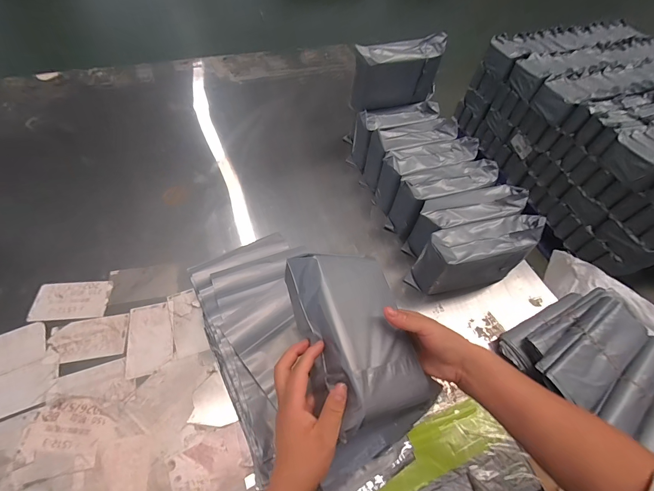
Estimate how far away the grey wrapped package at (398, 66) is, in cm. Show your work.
Edge pixels: (351, 106), (447, 35)
True size ≈ 29.4 cm
Apparent size = sqrt((447 - 351)^2 + (106 - 35)^2) = 119 px
Focal length ≈ 320 px
Depth = focal length * true size / apparent size = 320 * 29.4 / 119 = 79.1 cm
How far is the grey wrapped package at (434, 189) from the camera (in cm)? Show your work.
Edge pixels: (389, 228), (494, 162)
True size ≈ 28.4 cm
Apparent size = sqrt((494 - 389)^2 + (228 - 162)^2) = 124 px
Depth = focal length * true size / apparent size = 320 * 28.4 / 124 = 73.3 cm
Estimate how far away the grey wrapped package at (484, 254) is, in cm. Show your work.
Edge pixels: (410, 268), (538, 242)
True size ≈ 26.1 cm
Apparent size = sqrt((538 - 410)^2 + (268 - 242)^2) = 131 px
Depth = focal length * true size / apparent size = 320 * 26.1 / 131 = 63.8 cm
